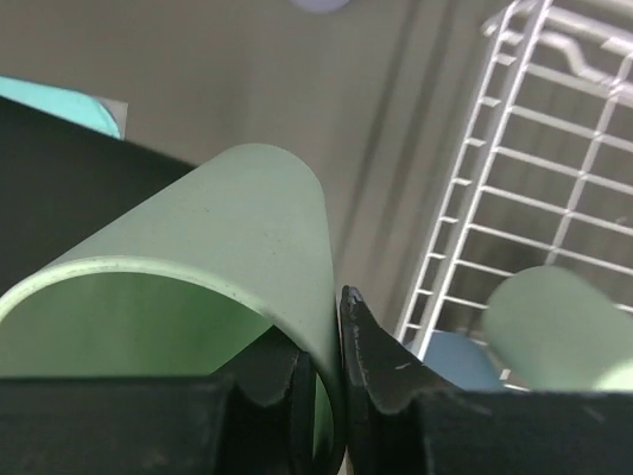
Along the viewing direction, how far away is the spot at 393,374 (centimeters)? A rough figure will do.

8 cm

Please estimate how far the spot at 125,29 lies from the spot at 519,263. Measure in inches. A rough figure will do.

13 in

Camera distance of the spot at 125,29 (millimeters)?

319 mm

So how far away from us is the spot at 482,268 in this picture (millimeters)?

356 mm

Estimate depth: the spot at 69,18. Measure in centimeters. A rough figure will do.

32 cm

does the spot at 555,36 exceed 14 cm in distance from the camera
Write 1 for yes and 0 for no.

1

